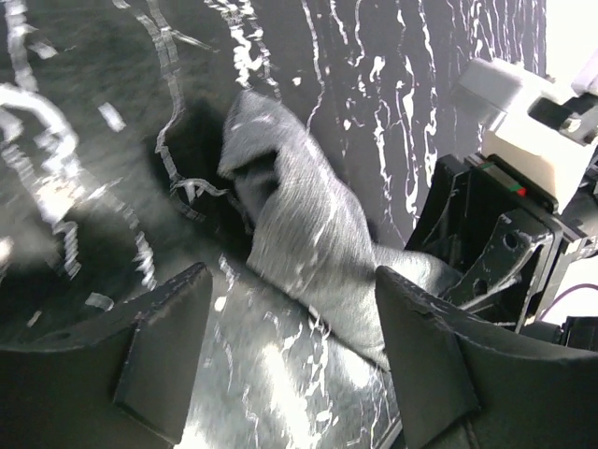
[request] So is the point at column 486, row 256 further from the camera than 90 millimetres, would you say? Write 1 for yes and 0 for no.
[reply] 1
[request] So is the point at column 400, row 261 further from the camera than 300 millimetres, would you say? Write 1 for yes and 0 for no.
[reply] 0
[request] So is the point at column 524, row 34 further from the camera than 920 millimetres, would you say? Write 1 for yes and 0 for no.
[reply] 0
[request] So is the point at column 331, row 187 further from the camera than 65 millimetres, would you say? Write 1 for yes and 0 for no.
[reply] 1
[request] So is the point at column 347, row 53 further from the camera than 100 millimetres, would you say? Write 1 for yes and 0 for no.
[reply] 1
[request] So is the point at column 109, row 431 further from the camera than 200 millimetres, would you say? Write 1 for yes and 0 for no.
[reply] 0
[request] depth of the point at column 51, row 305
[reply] roughly 130 millimetres
